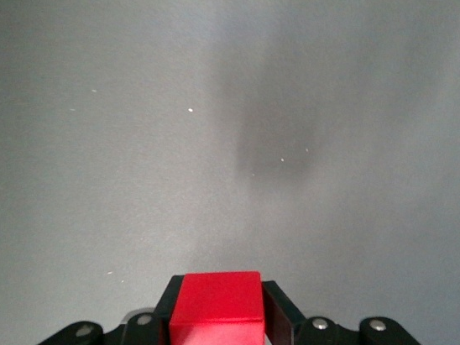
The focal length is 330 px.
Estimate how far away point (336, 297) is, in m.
0.264
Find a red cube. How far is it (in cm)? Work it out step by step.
Pixel: (216, 325)
Edge pixels: (169, 328), (263, 328)
Size in pixels = 263 - 169 = 94 px
Physical size ~ 3.3 cm
Depth = focal length * physical size / size in pixels = 330 * 3.3 / 94 = 11.6 cm
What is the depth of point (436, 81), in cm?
20.8
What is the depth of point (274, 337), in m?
0.108
